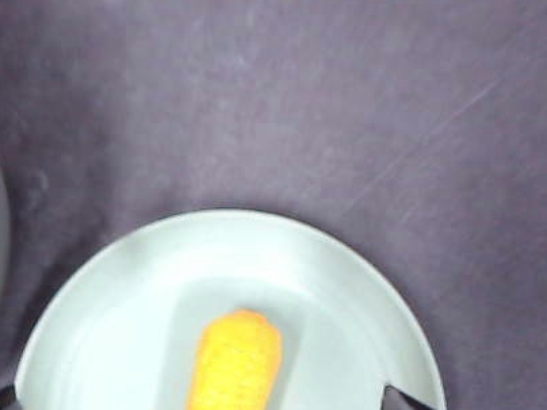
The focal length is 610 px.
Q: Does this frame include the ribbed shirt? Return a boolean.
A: False
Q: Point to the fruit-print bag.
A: I don't see the fruit-print bag anywhere in the frame.
